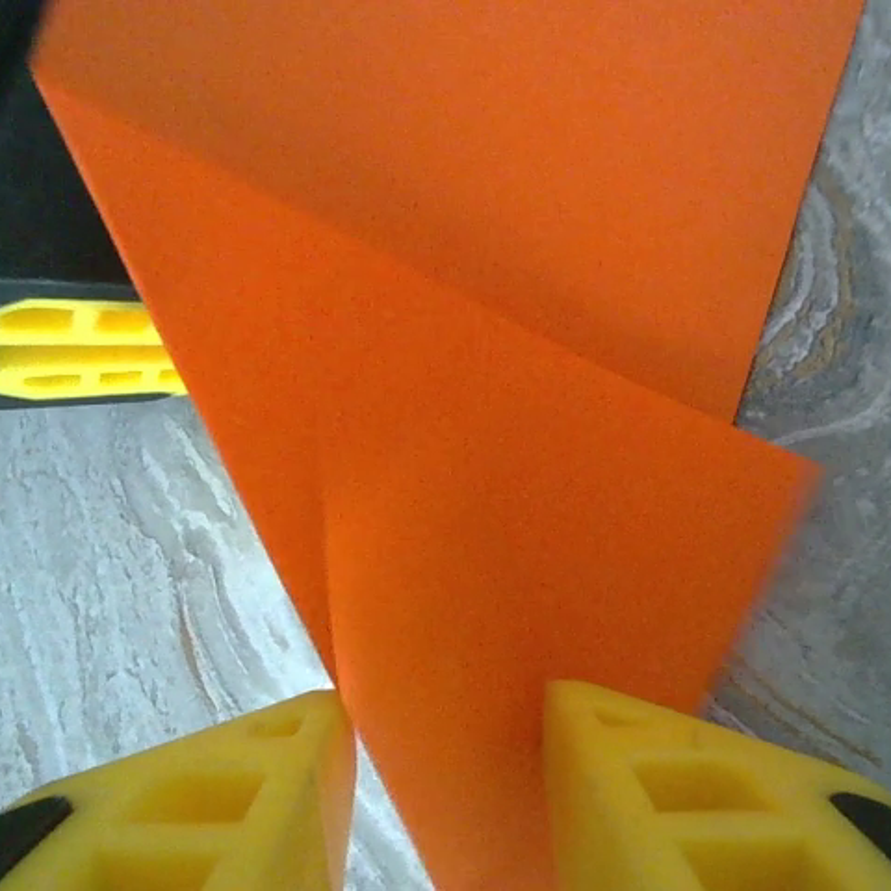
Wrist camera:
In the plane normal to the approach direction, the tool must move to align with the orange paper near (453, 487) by 1 mm right and 23 mm up.
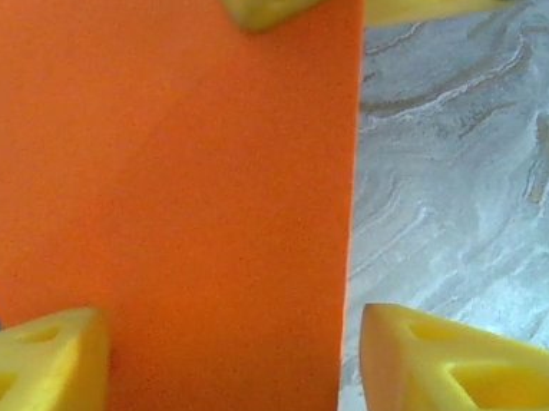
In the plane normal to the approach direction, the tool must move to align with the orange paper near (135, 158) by 17 mm left and 25 mm up.
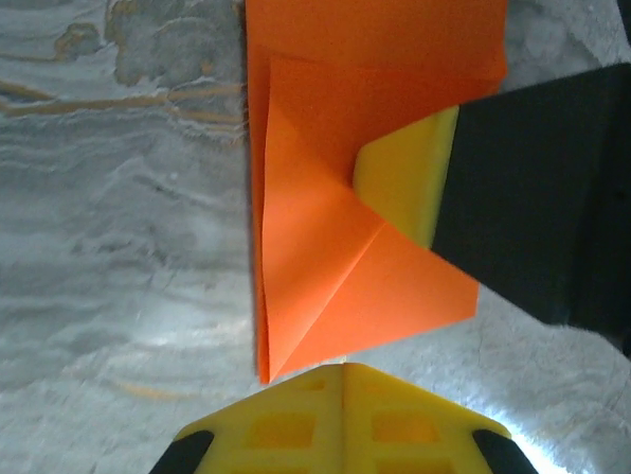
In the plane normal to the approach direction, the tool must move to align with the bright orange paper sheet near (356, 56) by 4 mm right and 65 mm up.
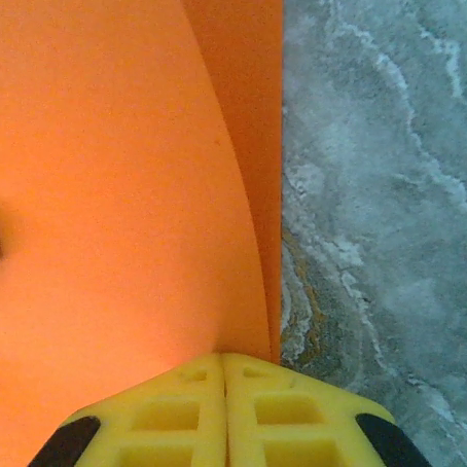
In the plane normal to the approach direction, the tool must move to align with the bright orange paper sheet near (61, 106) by 36 mm left and 57 mm up.
